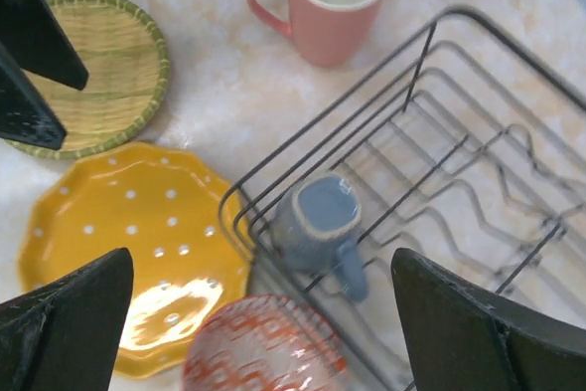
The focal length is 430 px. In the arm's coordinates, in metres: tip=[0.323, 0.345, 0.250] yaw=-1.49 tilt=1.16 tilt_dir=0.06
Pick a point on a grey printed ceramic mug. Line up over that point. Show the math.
Grey printed ceramic mug: pixel (319, 207)
Going straight down, the gripper lands at: (255, 294)
Offset right in the image: about 0.040 m
Offset up in the image: about 0.051 m
Image right, in the arm's axes = (cos(yaw), sin(yaw)) = (cos(-1.49), sin(-1.49)) = (0.081, -0.997)
Image up, in the arm's axes = (-sin(yaw), cos(yaw)) = (0.997, 0.081)
Move = offset right * image right + offset up * image up = 0.040 * (0.081, -0.997) + 0.051 * (0.997, 0.081) = (0.054, -0.036) m
New position = tip + move = (0.323, 0.345) + (0.054, -0.036) = (0.377, 0.309) m
Distance to move = sqrt(0.054^2 + (-0.036)^2) = 0.065 m
Lined up before the move (within 0.02 m)? 0.065 >= 0.02, so no
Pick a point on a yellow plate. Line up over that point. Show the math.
Yellow plate: pixel (138, 194)
Going straight down, the gripper lands at: (255, 294)
Offset right in the image: about -0.104 m
Offset up in the image: about 0.091 m
Image right, in the arm's axes = (cos(yaw), sin(yaw)) = (cos(-1.49), sin(-1.49)) = (0.081, -0.997)
Image up, in the arm's axes = (-sin(yaw), cos(yaw)) = (0.997, 0.081)
Move = offset right * image right + offset up * image up = -0.104 * (0.081, -0.997) + 0.091 * (0.997, 0.081) = (0.082, 0.111) m
New position = tip + move = (0.323, 0.345) + (0.082, 0.111) = (0.405, 0.456) m
Distance to move = sqrt(0.082^2 + 0.111^2) = 0.138 m
Lined up before the move (within 0.02 m)? 0.138 >= 0.02, so no
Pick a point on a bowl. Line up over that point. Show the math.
Bowl: pixel (266, 364)
Going straight down, the gripper lands at: (255, 294)
Offset right in the image: about 0.012 m
Offset up in the image: about -0.052 m
Image right, in the arm's axes = (cos(yaw), sin(yaw)) = (cos(-1.49), sin(-1.49)) = (0.081, -0.997)
Image up, in the arm's axes = (-sin(yaw), cos(yaw)) = (0.997, 0.081)
Move = offset right * image right + offset up * image up = 0.012 * (0.081, -0.997) + (-0.052) * (0.997, 0.081) = (-0.051, -0.016) m
New position = tip + move = (0.323, 0.345) + (-0.051, -0.016) = (0.272, 0.329) m
Distance to move = sqrt((-0.051)^2 + (-0.016)^2) = 0.053 m
Lined up before the move (within 0.02 m)? 0.053 >= 0.02, so no
